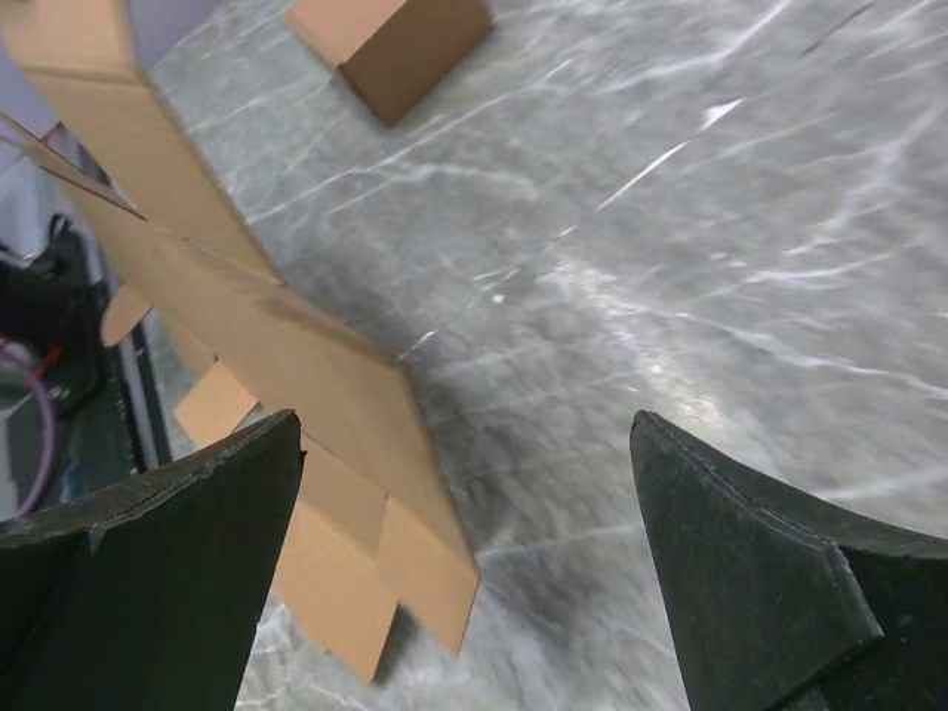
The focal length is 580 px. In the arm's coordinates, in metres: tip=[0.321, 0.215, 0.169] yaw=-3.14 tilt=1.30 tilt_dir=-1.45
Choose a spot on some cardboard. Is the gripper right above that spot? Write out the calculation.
Cardboard: pixel (393, 48)
Spot straight below the gripper: (601, 506)
Gap right in the picture ≈ -0.109 m
Gap up in the picture ≈ 0.300 m
Picture right, in the arm's axes = (cos(yaw), sin(yaw)) = (cos(-3.14), sin(-3.14)) = (-1.000, -0.002)
Picture up, in the arm's axes = (-sin(yaw), cos(yaw)) = (0.002, -1.000)
Move = gap right × picture right + gap up × picture up = -0.109 × (-1.000, -0.002) + 0.300 × (0.002, -1.000) = (0.110, -0.300) m
New position = tip + move = (0.321, 0.215) + (0.110, -0.300) = (0.431, -0.085) m
Distance to move = √(0.110² + (-0.300)²) = 0.320 m
Lined up (within 0.02 m)? 0.320 ≥ 0.02, so no
